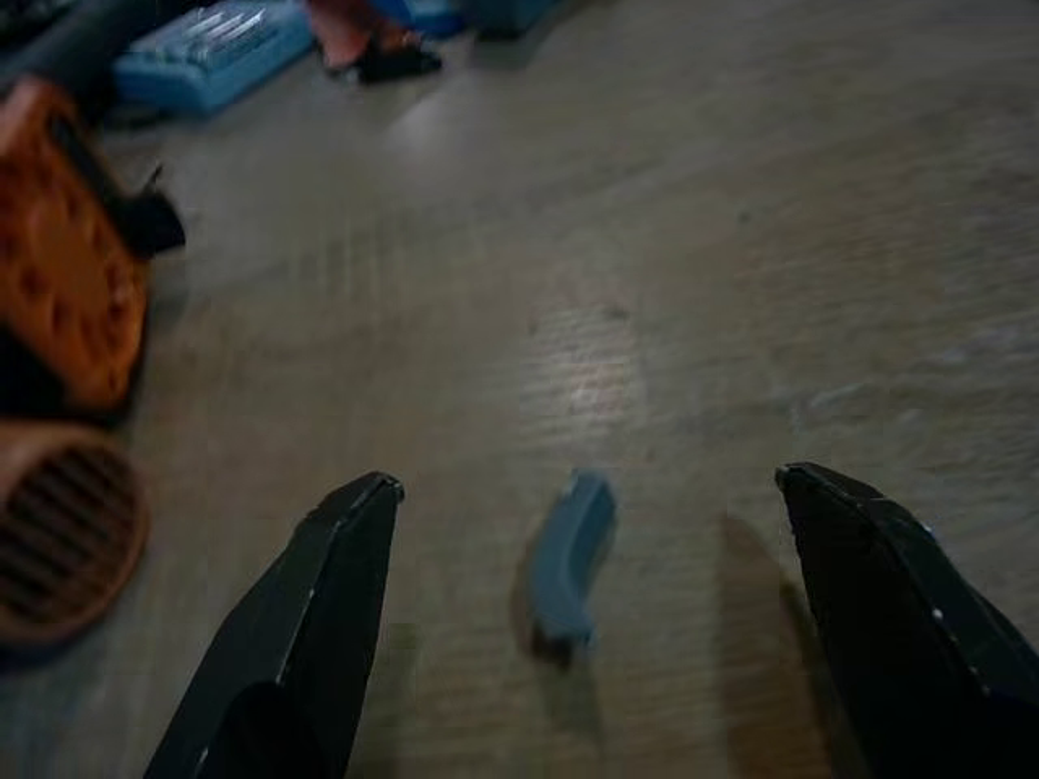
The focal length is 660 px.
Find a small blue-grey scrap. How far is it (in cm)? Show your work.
Pixel: (578, 526)
Edges: (555, 642), (585, 472)
Span in pixels = sqrt((585 - 555)^2 + (642 - 472)^2) = 173 px
Real span ≈ 3.6 cm
Distance from the camera = focal length * real span / span in pixels = 660 * 3.6 / 173 = 13.7 cm
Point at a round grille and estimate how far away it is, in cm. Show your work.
Pixel: (73, 518)
Edges: (73, 427), (73, 633)
Span in pixels = 633 - 427 = 206 px
Real span ≈ 3.9 cm
Distance from the camera = focal length * real span / span in pixels = 660 * 3.9 / 206 = 12.5 cm
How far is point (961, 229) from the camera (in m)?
0.183
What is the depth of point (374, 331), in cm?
18.5
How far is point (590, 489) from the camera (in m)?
0.136
